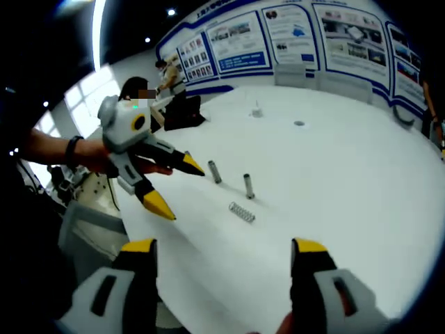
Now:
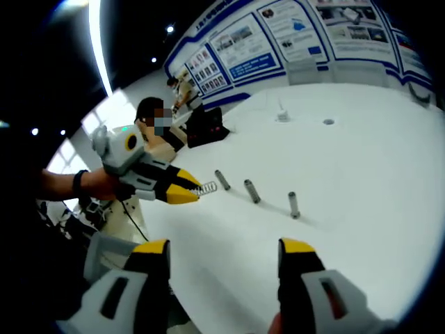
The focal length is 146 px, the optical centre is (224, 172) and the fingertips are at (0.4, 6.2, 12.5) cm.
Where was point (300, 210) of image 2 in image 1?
[255, 192]
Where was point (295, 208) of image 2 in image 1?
[250, 189]
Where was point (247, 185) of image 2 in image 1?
[211, 166]
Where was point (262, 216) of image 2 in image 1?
[223, 196]
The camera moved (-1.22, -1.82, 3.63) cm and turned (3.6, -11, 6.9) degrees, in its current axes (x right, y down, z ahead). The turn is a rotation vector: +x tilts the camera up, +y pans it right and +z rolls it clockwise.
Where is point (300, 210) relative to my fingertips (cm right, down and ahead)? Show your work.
Match in image 1: (255, 192)
Lens distortion: too large to triangulate
Depth ≈ 22.2 cm
Right of the camera ≈ 13.1 cm
Down from the camera ≈ 6.5 cm
From the fingertips = (right, down, depth) − fingertips = (13.1, 6.5, 22.2) − (0.4, 6.2, 12.5) = (12.7, 0.3, 9.7) cm
If I closed now, would that point be between the fingertips? no
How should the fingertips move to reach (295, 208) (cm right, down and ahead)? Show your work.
Match in image 1: (250, 189)
Lens distortion: too large to triangulate
Depth ≈ 20.3 cm
Right of the camera ≈ 11.0 cm
Down from the camera ≈ 5.6 cm
From the fingertips = (right, down, depth) − fingertips = (11.0, 5.6, 20.3) − (0.4, 6.2, 12.5) = (10.6, -0.6, 7.8) cm
If I closed now, would that point be between the fingertips? no
